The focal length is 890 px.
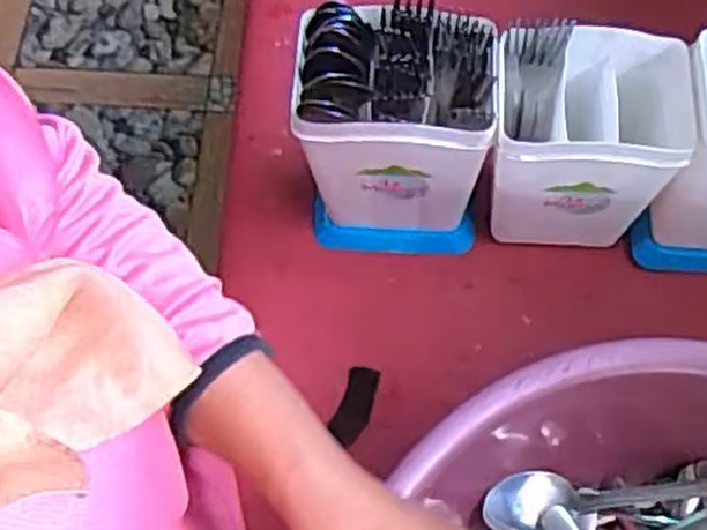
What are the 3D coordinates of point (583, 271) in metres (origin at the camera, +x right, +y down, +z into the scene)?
(0.176, 0.005, 0.660)

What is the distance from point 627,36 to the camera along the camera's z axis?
0.548 m

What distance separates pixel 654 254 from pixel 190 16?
1.170 metres

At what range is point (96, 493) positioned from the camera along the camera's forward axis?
0.279m

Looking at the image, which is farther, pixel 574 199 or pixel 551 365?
pixel 574 199

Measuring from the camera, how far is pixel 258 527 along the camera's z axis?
1.770ft

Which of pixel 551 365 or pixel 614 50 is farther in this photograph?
pixel 614 50

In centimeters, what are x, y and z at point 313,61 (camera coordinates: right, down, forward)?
(-2.2, -12.0, 52.8)

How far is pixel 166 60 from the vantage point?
1.575 meters

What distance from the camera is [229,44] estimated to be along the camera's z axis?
157.7cm

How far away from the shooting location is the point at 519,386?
50.3 cm

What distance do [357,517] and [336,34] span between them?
0.297 meters

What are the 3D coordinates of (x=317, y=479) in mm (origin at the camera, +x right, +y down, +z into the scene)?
(-13, 83, 350)

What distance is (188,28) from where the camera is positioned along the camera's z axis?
1.596 meters

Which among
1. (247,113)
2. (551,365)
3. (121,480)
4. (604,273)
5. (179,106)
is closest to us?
(121,480)

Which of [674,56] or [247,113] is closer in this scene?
[674,56]

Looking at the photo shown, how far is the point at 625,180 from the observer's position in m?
0.549

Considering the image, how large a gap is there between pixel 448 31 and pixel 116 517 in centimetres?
36.0

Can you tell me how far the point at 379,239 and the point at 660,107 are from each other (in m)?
0.224

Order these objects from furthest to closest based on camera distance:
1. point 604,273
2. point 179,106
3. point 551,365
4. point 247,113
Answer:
point 179,106 > point 247,113 > point 604,273 > point 551,365

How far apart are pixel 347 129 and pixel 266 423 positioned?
0.219m

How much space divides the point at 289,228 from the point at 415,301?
0.362 ft

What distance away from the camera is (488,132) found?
0.519 m
